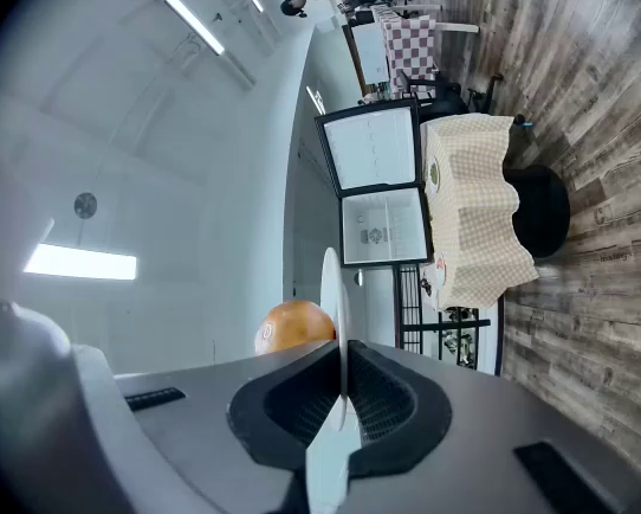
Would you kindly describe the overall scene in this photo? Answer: The photo shows an indoor room turned on its side, with pale walls, bright ceiling lights and a wood-look floor. Tables with checkered cloths and dark chairs stand in the background, near an open container with a white interior and a dark frame. In the foreground, a gripper with black fingertips holds a thin white item, with a round orange object beside it.
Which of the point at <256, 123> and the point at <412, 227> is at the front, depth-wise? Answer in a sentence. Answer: When the point at <256, 123> and the point at <412, 227> are compared by distance to the camera, the closer is the point at <412, 227>.
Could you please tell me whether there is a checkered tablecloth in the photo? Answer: Yes, there is a checkered tablecloth in the photo.
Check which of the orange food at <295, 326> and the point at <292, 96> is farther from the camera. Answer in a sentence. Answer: When the orange food at <295, 326> and the point at <292, 96> are compared by camera distance, the farther is the point at <292, 96>.
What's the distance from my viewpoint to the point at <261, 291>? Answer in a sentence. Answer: Seen from the camera, the point at <261, 291> lies at a depth of 2.13 m.
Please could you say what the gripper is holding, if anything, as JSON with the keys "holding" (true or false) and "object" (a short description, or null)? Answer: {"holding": true, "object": "thin white plate-like item"}
